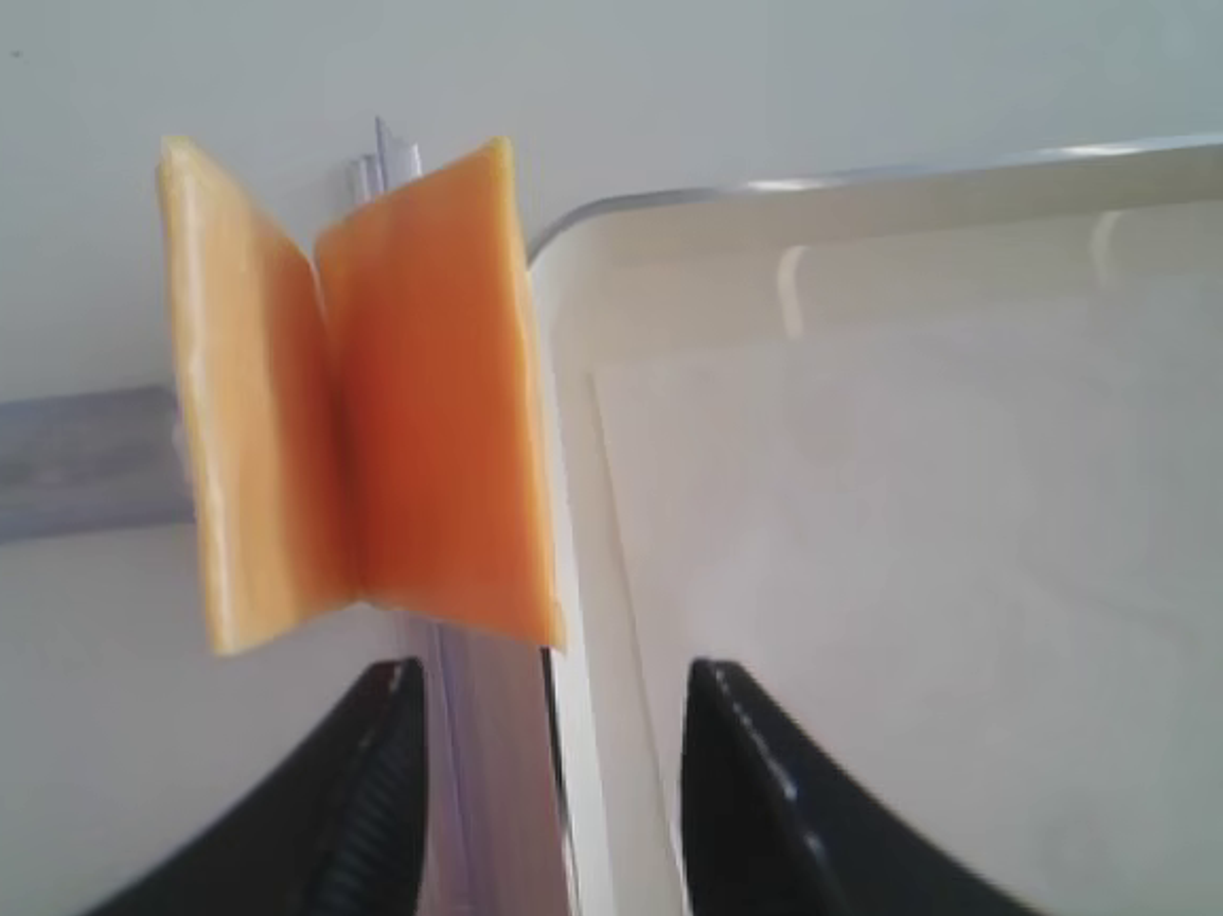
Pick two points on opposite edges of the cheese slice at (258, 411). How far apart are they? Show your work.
Actual size: about 7.9 cm
Endpoints: (231, 180), (285, 629)
Size in the image = sqrt((285 - 231)^2 + (629 - 180)^2) = 452 px
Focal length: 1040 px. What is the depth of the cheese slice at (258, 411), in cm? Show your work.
Depth = focal length * actual size / size in the image = 1040 * 7.9 / 452 = 18.2 cm
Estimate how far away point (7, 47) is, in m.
0.263
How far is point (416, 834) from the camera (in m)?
0.111
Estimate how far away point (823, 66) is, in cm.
25.7
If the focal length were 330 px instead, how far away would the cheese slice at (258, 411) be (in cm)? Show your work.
Depth = focal length * actual size / size in the image = 330 * 7.9 / 452 = 5.8 cm
